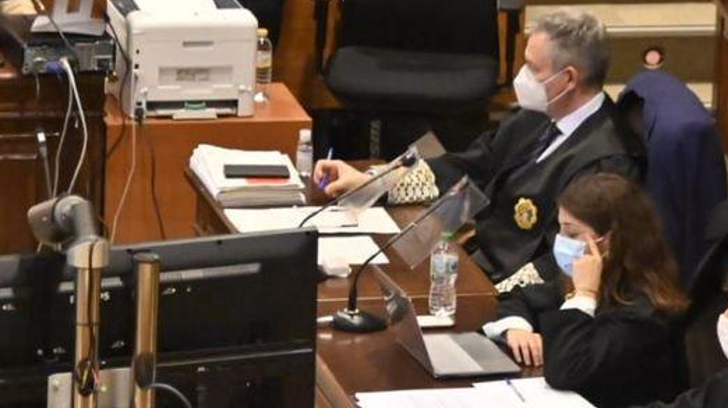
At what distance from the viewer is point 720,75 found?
19.0m

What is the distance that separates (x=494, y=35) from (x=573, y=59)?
4290 mm

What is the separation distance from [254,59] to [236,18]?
5.3 inches

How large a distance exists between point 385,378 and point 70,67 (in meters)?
4.48

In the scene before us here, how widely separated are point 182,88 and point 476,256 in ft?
6.88

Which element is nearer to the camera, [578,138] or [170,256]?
[170,256]

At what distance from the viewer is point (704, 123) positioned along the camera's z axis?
13.2 m

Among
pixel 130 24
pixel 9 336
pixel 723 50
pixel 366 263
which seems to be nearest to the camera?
pixel 9 336

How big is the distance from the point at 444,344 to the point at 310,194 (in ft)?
8.59

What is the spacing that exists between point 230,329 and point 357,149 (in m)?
10.3

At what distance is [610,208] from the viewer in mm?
11727

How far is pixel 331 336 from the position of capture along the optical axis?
12034 mm

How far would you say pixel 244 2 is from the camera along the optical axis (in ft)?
58.8

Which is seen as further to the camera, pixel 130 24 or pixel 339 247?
pixel 130 24

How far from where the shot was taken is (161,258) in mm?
8069

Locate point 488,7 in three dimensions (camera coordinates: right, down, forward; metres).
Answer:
(0.42, -0.66, 17.92)

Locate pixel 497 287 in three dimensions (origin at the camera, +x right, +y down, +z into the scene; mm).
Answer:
(333, 210, 13301)

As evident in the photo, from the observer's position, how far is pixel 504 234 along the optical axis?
45.7 feet

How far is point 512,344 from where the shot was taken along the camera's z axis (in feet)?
38.8

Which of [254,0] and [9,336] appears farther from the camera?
[254,0]

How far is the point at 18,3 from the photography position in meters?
18.1

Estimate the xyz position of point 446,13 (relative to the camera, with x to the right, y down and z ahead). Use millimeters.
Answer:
(280, -646, 17952)

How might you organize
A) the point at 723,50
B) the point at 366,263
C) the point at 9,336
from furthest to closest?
the point at 723,50 > the point at 366,263 > the point at 9,336
